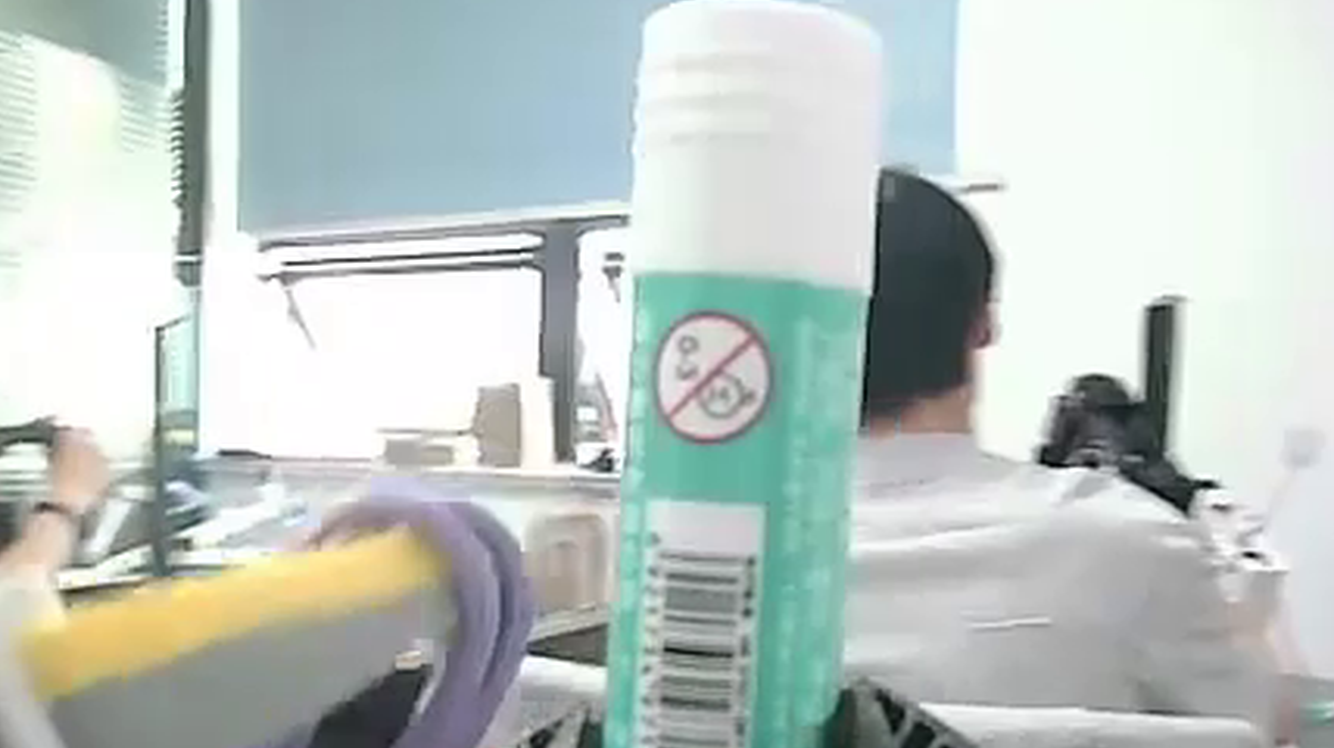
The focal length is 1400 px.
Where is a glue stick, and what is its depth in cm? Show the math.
Pixel: (730, 487)
Opposite edges: (620, 517), (850, 532)
Size in the image = √((850 − 620)² + (532 − 517)²) = 230 px
True size ≈ 2.1 cm
Distance = focal length × true size / size in the image = 1400 × 2.1 / 230 = 12.8 cm
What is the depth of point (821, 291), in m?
0.126
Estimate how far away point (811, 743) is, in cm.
12.9
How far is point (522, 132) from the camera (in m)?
2.931
